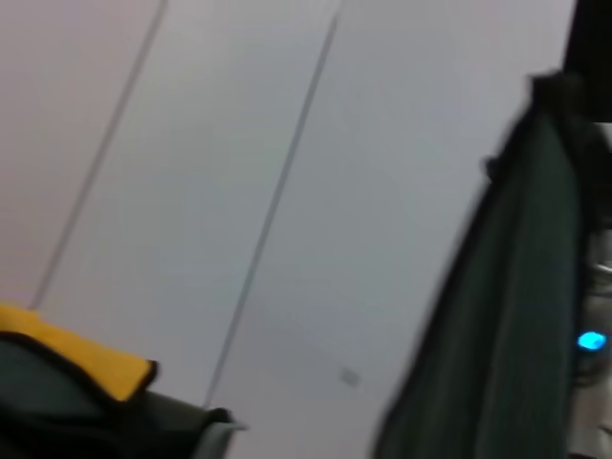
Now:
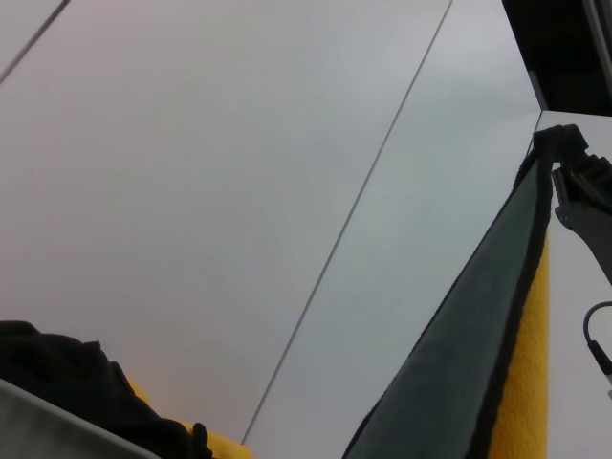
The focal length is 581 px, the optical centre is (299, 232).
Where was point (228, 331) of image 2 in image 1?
[0, 181]
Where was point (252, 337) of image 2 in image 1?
[37, 186]
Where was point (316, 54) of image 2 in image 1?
out of view
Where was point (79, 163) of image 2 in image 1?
out of view
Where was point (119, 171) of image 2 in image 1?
out of view
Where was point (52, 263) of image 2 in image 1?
out of view
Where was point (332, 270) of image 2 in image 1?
[136, 101]
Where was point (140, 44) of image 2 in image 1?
out of view
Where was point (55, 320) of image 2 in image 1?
out of view
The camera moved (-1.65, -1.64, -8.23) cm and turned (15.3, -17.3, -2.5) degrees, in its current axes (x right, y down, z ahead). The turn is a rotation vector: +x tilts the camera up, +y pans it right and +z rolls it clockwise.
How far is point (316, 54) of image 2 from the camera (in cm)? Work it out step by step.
Match in image 1: out of view, so can't triangulate
Depth by eye ≈ 64.1 cm
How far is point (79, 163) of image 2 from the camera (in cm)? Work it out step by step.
Match in image 1: out of view, so can't triangulate
Depth by eye ≈ 45.7 cm
